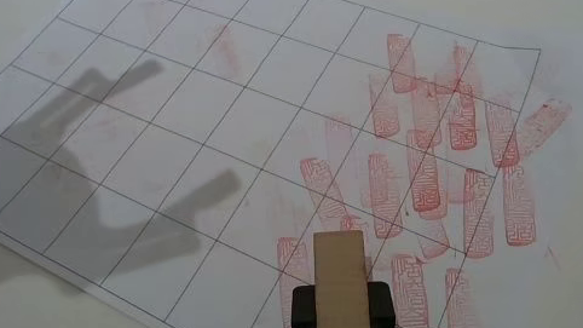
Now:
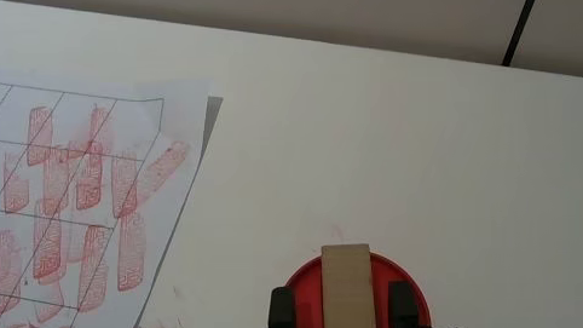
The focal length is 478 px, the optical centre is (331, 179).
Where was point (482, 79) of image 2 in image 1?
out of view
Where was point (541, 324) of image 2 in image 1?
out of view
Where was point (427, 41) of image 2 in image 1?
out of view
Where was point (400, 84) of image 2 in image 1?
out of view
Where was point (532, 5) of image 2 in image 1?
out of view
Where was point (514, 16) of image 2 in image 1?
out of view
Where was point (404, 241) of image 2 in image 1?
out of view
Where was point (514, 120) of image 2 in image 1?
out of view
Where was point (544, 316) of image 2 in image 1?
out of view
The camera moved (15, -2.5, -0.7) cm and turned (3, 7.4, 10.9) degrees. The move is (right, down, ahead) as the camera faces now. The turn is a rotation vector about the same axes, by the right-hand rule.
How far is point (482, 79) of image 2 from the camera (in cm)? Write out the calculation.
Same point in image 1: out of view, so can't triangulate
Estimated depth ~ 25.5 cm
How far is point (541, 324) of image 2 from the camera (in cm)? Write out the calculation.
Same point in image 1: out of view, so can't triangulate
Estimated depth ~ 20.2 cm
